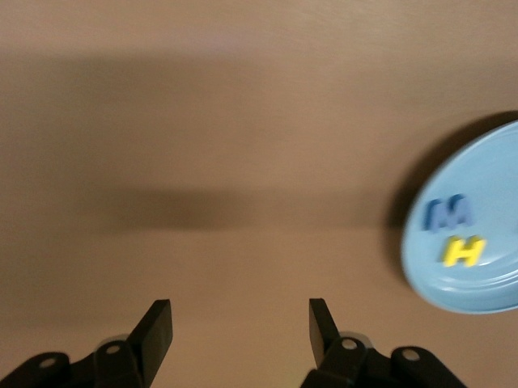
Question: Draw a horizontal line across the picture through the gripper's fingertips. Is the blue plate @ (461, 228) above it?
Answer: yep

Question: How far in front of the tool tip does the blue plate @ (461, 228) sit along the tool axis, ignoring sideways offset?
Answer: 0.122 meters

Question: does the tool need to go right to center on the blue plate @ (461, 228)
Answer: yep

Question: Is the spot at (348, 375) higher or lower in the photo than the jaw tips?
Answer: lower

